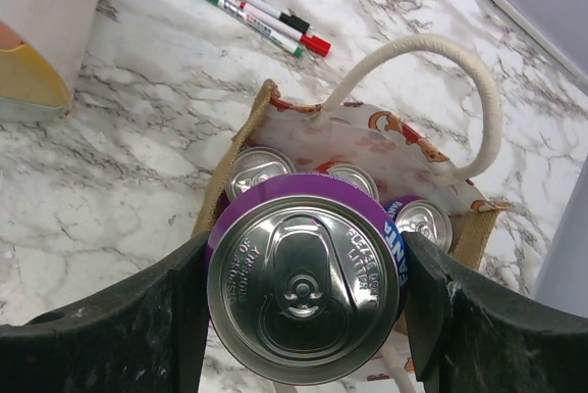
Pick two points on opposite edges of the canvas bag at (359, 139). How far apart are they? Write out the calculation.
Physical span ≈ 15.5 cm
Edge pixels: (243, 125), (495, 157)
Span in pixels = √((495 - 243)² + (157 - 125)²) = 254 px
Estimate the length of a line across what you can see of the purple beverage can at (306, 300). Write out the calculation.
Physical span ≈ 6.1 cm
Edge pixels: (306, 174), (306, 384)
Span in pixels = 384 - 174 = 210 px
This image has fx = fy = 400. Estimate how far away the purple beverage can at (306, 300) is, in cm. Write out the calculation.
Depth = focal length × physical span / span in pixels = 400 × 6.1 / 210 = 11.6 cm
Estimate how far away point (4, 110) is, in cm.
34.6
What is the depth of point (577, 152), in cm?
55.0
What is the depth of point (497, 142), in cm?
21.9
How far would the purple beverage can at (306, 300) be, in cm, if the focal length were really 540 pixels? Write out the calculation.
Depth = focal length × physical span / span in pixels = 540 × 6.1 / 210 = 15.7 cm
